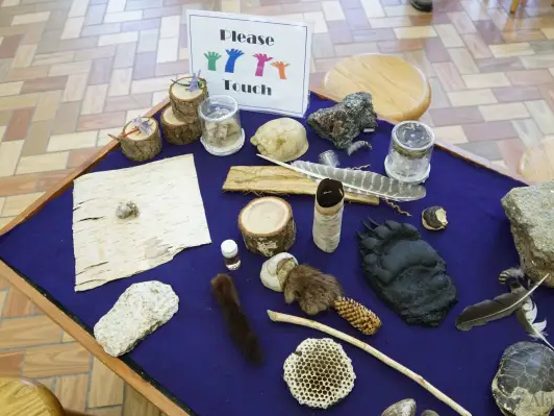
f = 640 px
In the real world, how wide is the porous white rock at [135, 316]? Reply in plain English. Answer: The porous white rock at [135, 316] has a width of 0.3 ft.
what length is the dark feather with white tip at [494, 308]
Reply in plain English. Answer: Judging from the image, the dark feather with white tip at [494, 308] is about 0.6 ft long.
What size is the porous white rock at [135, 316] along its longest edge? Reply in plain English. Answer: Measured along its longest side, the porous white rock at [135, 316] is about 0.6 ft.
Would the dark feather with white tip at [494, 308] make it through a 0.2 ft-wide passage? Answer: Yes.
